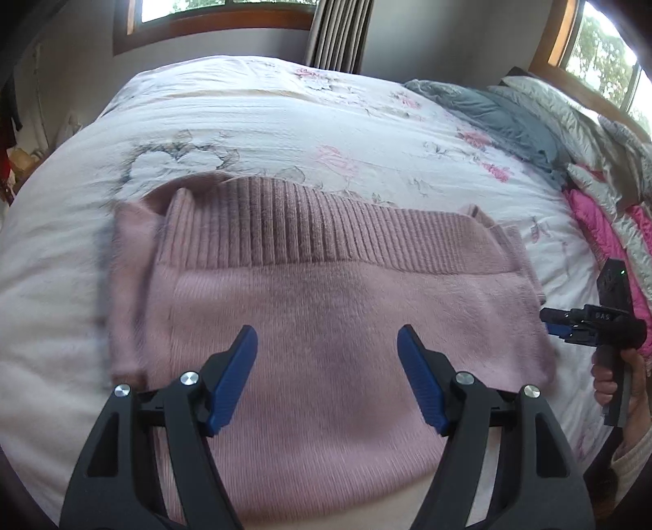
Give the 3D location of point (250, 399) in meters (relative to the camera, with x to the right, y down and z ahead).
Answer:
(-0.049, 0.083, 0.136)

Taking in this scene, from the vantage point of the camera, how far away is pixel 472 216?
1.000 feet

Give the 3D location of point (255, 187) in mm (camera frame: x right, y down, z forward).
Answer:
(-57, -64, 187)

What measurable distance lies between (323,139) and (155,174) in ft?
0.814

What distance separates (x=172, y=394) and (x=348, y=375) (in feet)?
0.410

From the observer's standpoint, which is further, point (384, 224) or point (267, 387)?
point (384, 224)

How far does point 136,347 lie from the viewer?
0.391 ft

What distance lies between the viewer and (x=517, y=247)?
12.83 inches

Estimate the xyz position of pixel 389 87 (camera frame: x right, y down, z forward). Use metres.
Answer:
(0.257, -0.750, 0.816)

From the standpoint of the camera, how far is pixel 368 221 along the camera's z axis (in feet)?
0.724

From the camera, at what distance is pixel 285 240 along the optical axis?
7.37 inches

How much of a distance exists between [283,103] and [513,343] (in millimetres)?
562

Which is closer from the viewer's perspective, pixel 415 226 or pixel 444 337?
pixel 444 337

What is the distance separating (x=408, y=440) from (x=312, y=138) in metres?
0.386

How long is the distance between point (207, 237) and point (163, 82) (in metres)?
0.669

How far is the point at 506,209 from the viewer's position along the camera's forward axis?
1.268 feet

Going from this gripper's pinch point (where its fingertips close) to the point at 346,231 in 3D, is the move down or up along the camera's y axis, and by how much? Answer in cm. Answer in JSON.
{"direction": "up", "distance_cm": 6.5}

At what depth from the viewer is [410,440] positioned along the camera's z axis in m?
0.145

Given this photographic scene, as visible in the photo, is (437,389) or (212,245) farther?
(212,245)

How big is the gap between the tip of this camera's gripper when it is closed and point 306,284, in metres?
0.058

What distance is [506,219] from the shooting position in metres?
0.367

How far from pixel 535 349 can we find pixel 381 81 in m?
1.094

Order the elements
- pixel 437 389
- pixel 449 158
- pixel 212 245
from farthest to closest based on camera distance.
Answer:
pixel 449 158, pixel 212 245, pixel 437 389

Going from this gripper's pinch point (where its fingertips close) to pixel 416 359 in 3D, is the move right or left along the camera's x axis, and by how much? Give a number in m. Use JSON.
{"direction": "right", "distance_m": 0.036}

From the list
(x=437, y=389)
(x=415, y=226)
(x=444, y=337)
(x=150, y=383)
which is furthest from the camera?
(x=415, y=226)

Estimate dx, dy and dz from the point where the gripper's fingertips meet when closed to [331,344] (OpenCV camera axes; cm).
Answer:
(0.3, 1.9, 3.9)

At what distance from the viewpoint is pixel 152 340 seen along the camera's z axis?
12.8 centimetres
